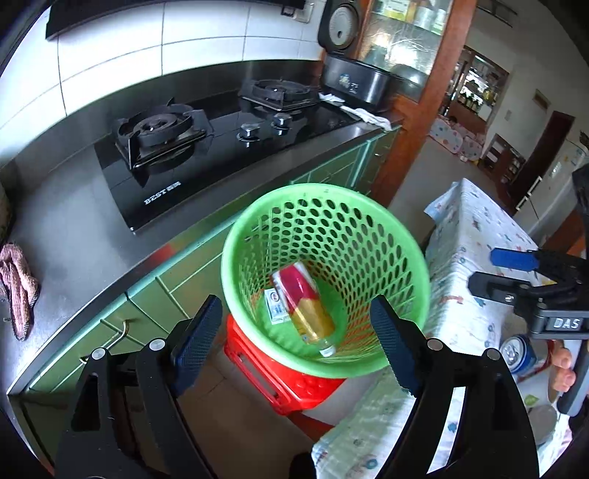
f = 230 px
<question>I'd like the distance from the camera to the surface at x=345, y=306. Give it in millimetres.</question>
<answer>457 mm</answer>
<question>Locate the red-and-yellow bottle with one point.</question>
<answer>x=304, y=305</answer>
<question>How much is the distance from the surface at x=394, y=332 to the surface at x=476, y=132 in millimetres?</question>
<answer>4883 mm</answer>
<question>I want to know how far the green cabinets seen at x=154, y=305 is from the camera. Give it in millimetres.</question>
<answer>319 mm</answer>
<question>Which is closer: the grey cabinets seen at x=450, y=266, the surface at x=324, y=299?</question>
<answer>I can't spot any grey cabinets.</answer>
<question>Where in the image do you see the red stool, and how far from the camera (in millimetres)?</question>
<answer>x=279, y=383, 375 mm</answer>
<question>Quick one: the cloth-covered table seen at x=475, y=235 or the surface at x=190, y=356, which is farther out from the camera?</question>
<answer>the cloth-covered table seen at x=475, y=235</answer>
